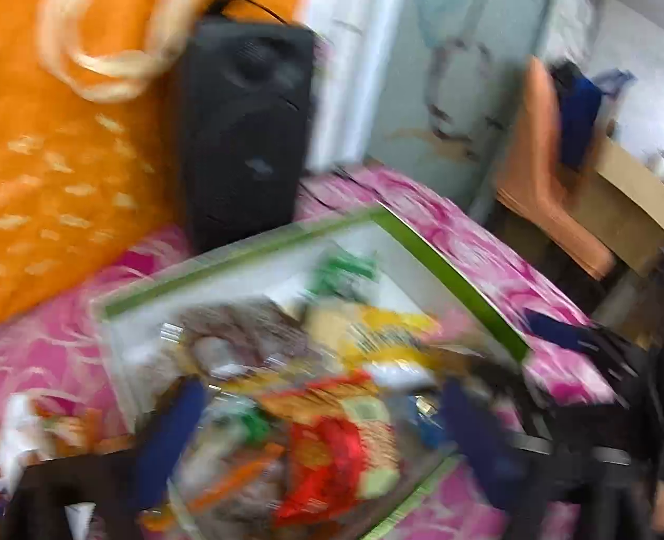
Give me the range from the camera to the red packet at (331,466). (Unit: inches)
5.7in
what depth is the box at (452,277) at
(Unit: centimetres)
28.3cm
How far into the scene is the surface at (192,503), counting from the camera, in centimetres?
13.9cm
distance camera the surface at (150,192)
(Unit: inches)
11.7in
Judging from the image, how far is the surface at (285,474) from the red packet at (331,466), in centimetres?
3.3cm
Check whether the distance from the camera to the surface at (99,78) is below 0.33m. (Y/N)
Y
